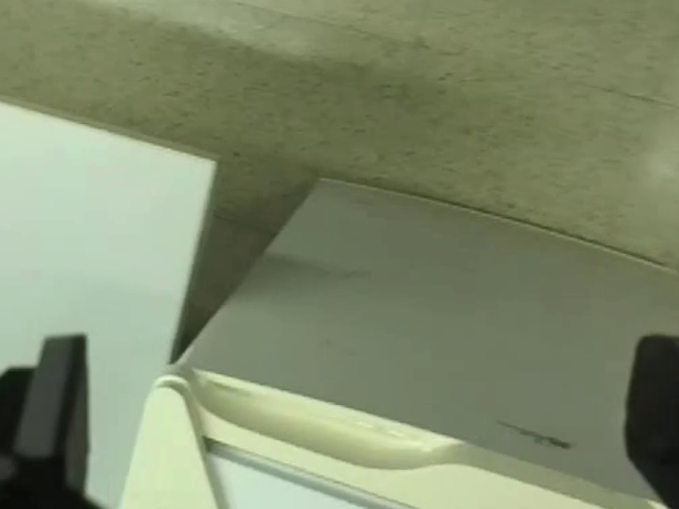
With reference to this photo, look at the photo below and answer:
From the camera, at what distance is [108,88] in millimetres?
1517

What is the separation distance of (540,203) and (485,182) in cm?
8.0

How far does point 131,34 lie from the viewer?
1492 millimetres

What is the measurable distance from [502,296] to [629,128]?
0.52 metres

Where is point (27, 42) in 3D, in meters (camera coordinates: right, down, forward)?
(-0.493, -0.338, 1.521)

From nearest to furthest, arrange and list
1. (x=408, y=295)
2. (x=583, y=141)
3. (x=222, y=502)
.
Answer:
(x=222, y=502) < (x=408, y=295) < (x=583, y=141)

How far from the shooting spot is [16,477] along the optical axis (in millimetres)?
109

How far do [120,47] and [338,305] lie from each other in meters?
0.83

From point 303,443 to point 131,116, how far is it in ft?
3.35

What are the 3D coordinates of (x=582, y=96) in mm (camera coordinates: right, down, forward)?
(321, -213, 1417)

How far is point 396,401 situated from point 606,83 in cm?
88.7

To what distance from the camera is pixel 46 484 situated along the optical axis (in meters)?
0.11

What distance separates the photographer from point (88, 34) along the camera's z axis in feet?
4.93

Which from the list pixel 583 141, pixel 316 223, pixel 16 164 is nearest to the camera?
pixel 16 164

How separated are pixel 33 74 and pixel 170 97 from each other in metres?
0.23

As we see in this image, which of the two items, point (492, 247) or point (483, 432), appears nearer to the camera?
point (483, 432)

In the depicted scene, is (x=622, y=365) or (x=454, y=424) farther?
(x=622, y=365)

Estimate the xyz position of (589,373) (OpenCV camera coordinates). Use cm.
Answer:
(19.1, 9.3, 81.7)

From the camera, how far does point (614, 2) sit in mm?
1385

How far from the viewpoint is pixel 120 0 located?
1484 mm

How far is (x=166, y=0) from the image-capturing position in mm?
1473

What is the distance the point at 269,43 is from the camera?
1.46 meters

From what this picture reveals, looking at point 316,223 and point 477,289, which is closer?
point 477,289
